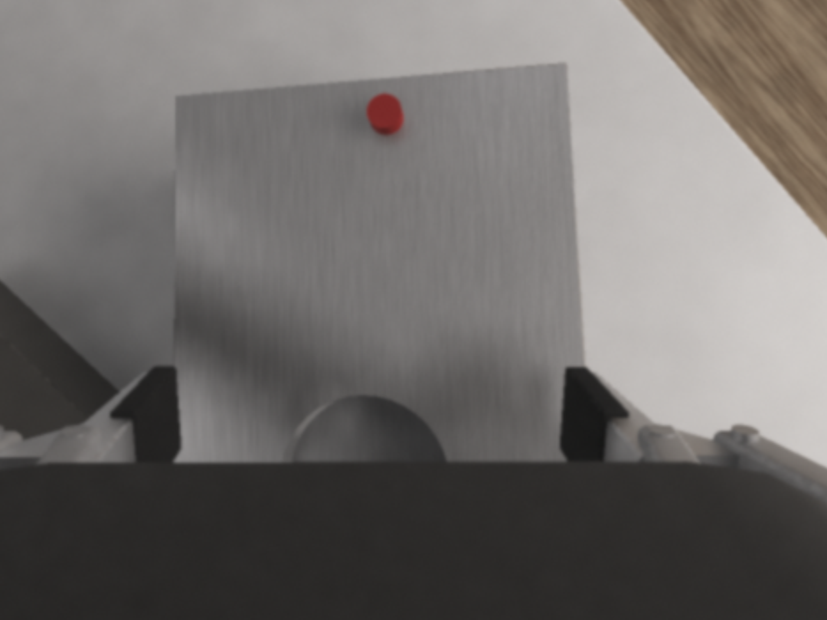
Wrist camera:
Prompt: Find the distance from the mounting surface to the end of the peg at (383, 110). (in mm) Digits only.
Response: 7

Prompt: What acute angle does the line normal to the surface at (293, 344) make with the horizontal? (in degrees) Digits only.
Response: 90

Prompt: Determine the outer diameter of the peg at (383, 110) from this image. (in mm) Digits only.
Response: 11

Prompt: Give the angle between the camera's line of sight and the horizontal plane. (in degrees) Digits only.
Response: 83

